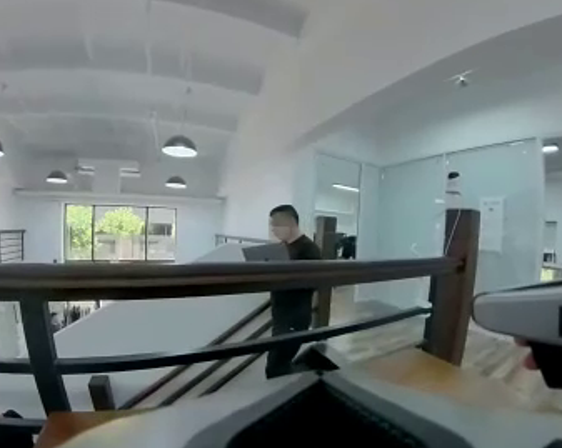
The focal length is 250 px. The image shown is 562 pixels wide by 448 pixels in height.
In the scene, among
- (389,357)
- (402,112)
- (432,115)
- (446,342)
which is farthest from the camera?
(402,112)

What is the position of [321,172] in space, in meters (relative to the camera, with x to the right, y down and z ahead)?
(0.614, -0.817, 3.882)

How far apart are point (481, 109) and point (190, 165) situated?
547.6cm

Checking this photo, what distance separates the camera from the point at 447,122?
9.325ft

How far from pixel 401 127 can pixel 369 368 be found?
3919 millimetres

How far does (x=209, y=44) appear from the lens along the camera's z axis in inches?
126.64

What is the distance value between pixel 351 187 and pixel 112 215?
16.011 feet

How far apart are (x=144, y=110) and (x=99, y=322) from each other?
433.5 cm

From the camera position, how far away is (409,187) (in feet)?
11.65

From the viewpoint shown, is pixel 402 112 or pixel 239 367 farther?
pixel 402 112

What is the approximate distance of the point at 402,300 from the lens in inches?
135.76

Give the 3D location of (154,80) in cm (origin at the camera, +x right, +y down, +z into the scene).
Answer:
(-212.9, -238.2, 378.0)

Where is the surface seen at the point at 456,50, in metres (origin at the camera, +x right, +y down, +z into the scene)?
(0.938, -1.008, 1.071)

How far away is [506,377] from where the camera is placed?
1.35m

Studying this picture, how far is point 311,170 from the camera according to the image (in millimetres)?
3542

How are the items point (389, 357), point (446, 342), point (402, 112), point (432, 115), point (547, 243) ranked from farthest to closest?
point (402, 112)
point (432, 115)
point (547, 243)
point (446, 342)
point (389, 357)

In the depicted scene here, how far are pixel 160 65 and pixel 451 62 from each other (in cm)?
405.1

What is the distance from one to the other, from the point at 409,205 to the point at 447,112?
146.1cm

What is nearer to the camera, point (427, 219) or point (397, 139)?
point (427, 219)

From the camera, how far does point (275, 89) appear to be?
3.55 m

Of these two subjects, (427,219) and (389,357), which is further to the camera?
(427,219)

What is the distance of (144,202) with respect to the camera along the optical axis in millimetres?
5255

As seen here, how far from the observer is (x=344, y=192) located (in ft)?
13.15
